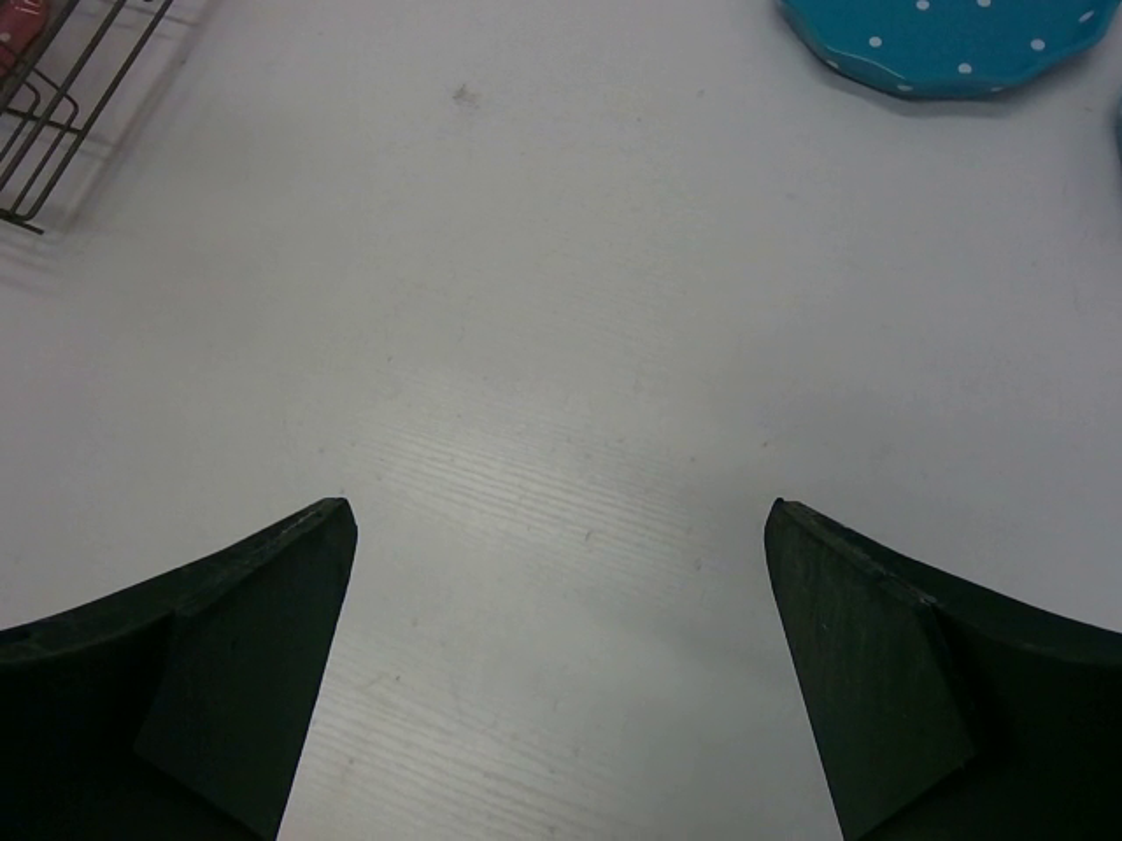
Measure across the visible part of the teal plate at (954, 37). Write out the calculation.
Actual size ≈ 14.2 cm
Opposite edges: (810, 49), (1087, 49)
Size in the image = 1087 - 810 = 277 px
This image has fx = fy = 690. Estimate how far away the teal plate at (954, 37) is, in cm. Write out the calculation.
Depth = focal length × actual size / size in the image = 690 × 14.2 / 277 = 35.4 cm
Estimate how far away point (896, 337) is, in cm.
34.5
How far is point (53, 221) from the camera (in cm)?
41.3
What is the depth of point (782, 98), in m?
0.39
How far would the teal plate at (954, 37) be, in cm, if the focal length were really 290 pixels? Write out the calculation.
Depth = focal length × actual size / size in the image = 290 × 14.2 / 277 = 14.9 cm
